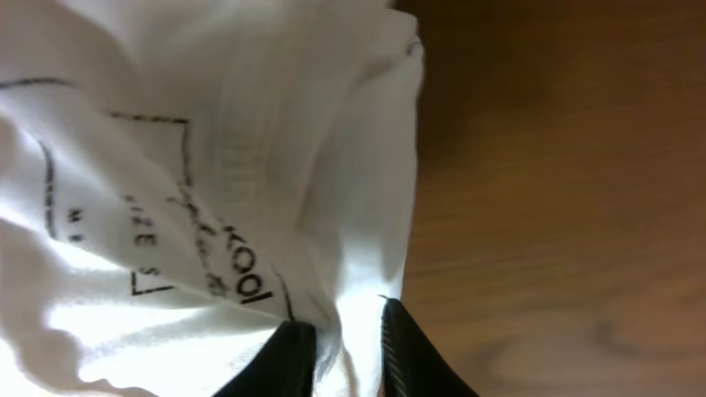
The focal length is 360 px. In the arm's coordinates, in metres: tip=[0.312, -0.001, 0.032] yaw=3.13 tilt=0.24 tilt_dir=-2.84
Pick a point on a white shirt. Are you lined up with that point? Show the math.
White shirt: pixel (199, 165)
Where the gripper would land: (335, 285)
Gap right in the picture ~ -0.037 m
Gap up in the picture ~ 0.038 m
Picture right, in the arm's axes = (cos(yaw), sin(yaw)) = (cos(3.13), sin(3.13)) = (-1.000, 0.012)
Picture up, in the arm's axes = (-sin(yaw), cos(yaw)) = (-0.012, -1.000)
Move = gap right * picture right + gap up * picture up = -0.037 * (-1.000, 0.012) + 0.038 * (-0.012, -1.000) = (0.037, -0.038) m
New position = tip + move = (0.312, -0.001) + (0.037, -0.038) = (0.349, -0.039) m
Length of the move = sqrt(0.037**2 + (-0.038)**2) = 0.053 m
Lined up (within 0.02 m)? 0.053 >= 0.02, so no
